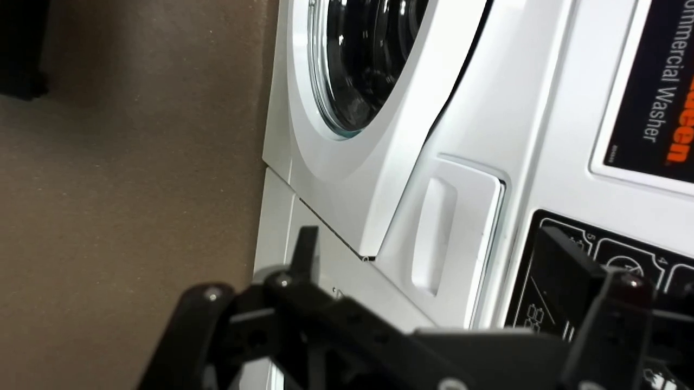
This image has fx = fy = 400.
Q1. Please tell me the depth of the spot at pixel (x=79, y=34) as seen from the camera. Measure in mm. Digits only.
A1. 805

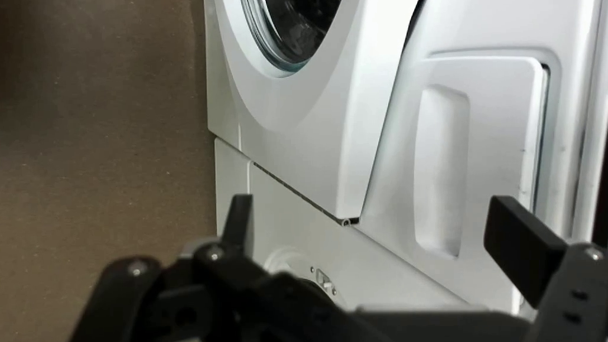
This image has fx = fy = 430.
Q2. Please tell me the depth of the recessed handle near (x=443, y=172) as seen from the camera. Measure in mm. Digits only.
A2. 281

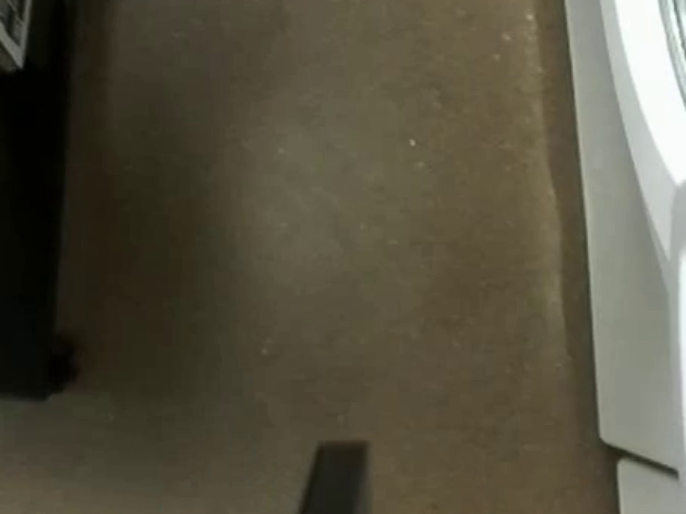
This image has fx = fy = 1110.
Q3. Please tell me the depth of the brown floor near (x=327, y=204) as seen from the camera. Measure in mm. Digits only.
A3. 976

